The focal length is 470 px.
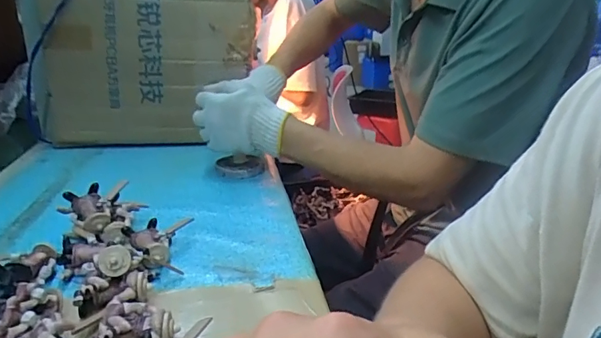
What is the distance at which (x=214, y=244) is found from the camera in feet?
1.736

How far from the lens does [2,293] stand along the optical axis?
1.168 feet

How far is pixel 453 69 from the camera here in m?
0.544

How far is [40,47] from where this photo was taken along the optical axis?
0.812 metres

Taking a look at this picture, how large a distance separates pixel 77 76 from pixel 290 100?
22.53 inches

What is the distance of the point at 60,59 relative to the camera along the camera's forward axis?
809 millimetres

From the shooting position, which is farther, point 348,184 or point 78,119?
point 78,119

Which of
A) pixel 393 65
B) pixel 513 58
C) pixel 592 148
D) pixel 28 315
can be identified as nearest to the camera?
pixel 592 148

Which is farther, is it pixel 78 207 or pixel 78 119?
pixel 78 119

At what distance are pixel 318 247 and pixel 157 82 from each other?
0.426 metres

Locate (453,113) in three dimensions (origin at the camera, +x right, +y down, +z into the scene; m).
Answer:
(0.173, -0.063, 0.528)

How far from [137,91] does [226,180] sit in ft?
0.873

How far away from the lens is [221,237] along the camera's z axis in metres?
0.546

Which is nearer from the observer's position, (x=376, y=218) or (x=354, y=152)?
(x=354, y=152)

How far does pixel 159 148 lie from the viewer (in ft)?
2.877

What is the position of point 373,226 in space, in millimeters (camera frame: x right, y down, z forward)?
(140, 110, 890)

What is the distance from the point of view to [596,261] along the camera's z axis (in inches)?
8.65

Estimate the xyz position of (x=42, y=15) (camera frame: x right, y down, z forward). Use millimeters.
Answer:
(-447, -266, 809)

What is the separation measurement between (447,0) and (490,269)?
0.385m

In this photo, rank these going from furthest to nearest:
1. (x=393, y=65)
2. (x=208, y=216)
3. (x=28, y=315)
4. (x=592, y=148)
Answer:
(x=393, y=65), (x=208, y=216), (x=28, y=315), (x=592, y=148)

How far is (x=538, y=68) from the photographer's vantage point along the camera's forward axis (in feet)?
1.679

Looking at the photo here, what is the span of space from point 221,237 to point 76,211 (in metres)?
0.162

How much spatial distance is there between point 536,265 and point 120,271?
331 mm
